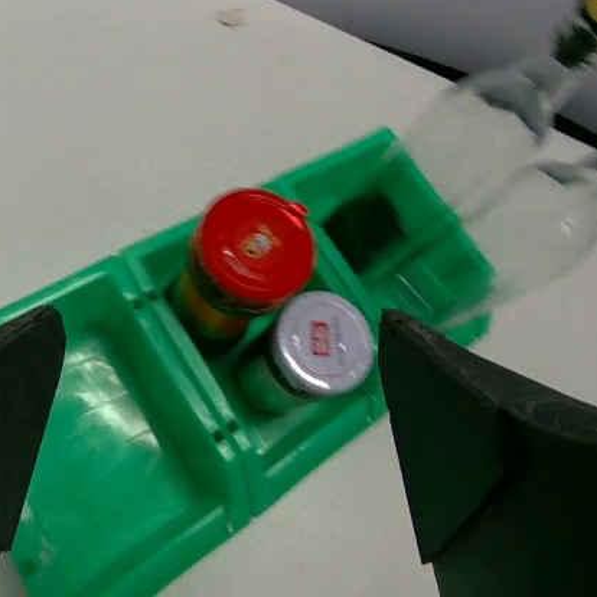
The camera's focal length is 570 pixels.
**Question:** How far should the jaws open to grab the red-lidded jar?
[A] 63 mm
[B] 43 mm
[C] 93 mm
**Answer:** A

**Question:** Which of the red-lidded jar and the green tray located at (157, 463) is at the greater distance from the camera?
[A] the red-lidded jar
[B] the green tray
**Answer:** B

